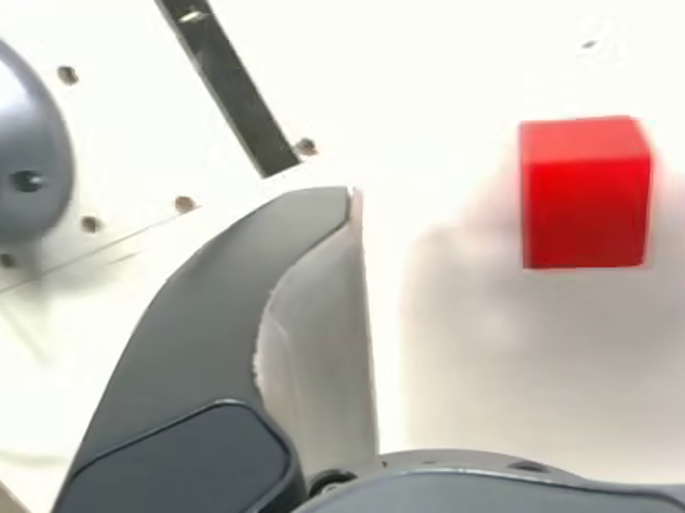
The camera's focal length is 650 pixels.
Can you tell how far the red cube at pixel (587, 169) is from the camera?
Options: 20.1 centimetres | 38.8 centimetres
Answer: 20.1 centimetres
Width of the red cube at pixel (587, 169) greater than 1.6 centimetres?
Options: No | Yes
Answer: Yes
